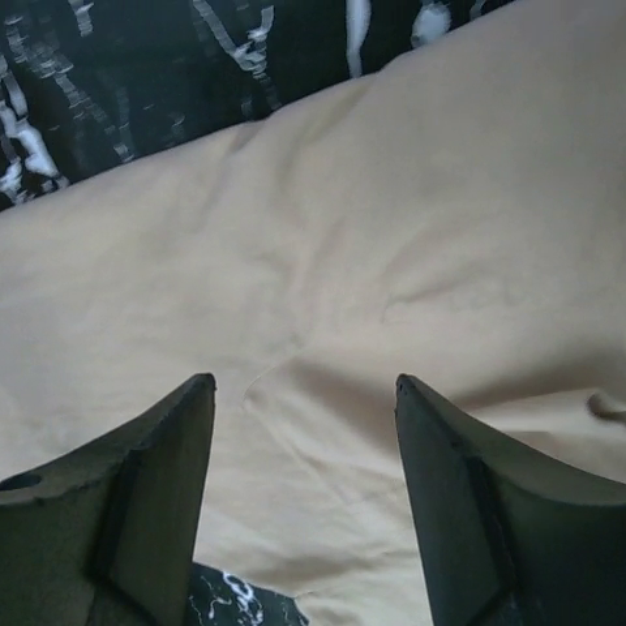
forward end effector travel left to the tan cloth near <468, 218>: 77 millimeters.
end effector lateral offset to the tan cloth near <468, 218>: 65 millimeters to the right.
